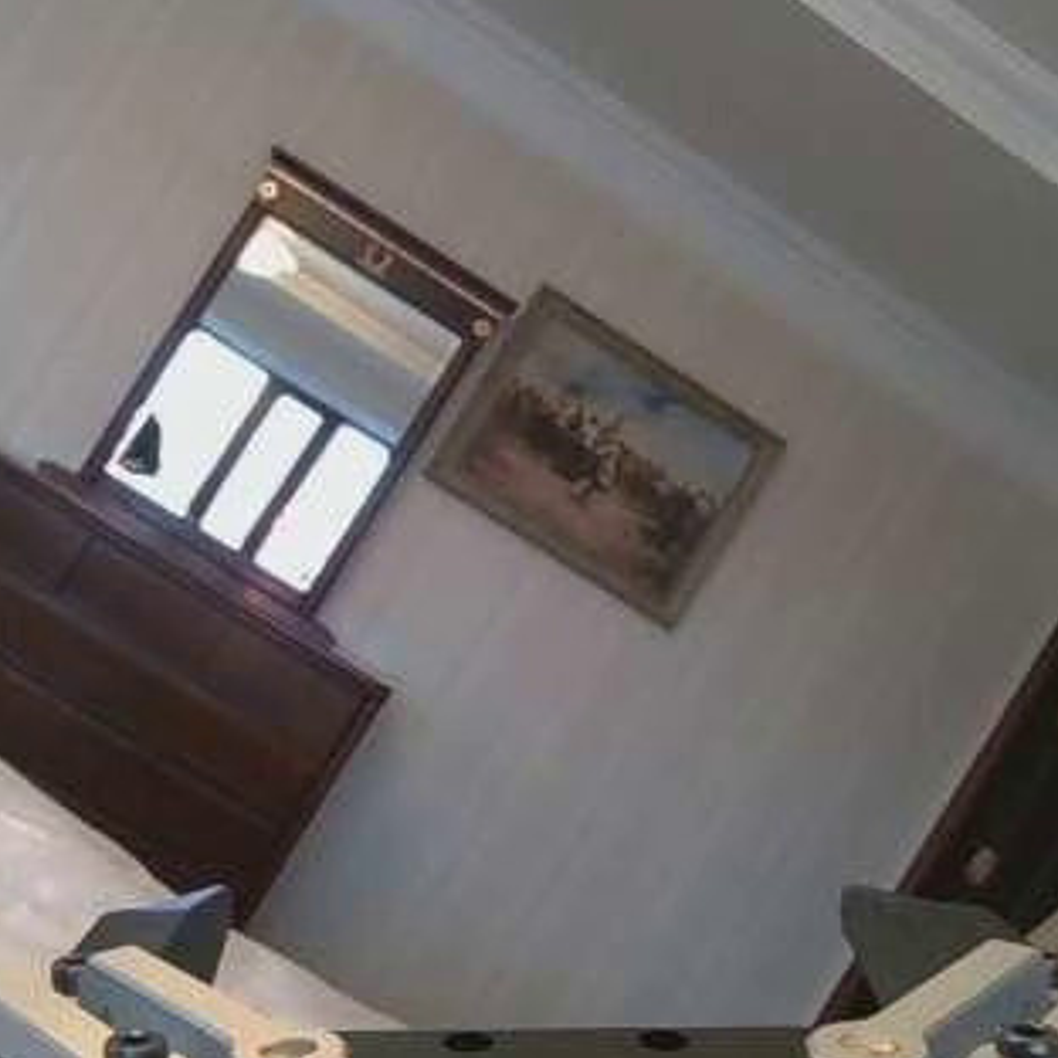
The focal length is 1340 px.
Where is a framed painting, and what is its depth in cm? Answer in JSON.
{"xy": [601, 452], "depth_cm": 355.3}
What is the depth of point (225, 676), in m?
3.01
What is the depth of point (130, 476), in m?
3.38
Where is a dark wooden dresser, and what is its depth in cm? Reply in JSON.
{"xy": [22, 622], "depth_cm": 295.1}
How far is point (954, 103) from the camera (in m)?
2.62
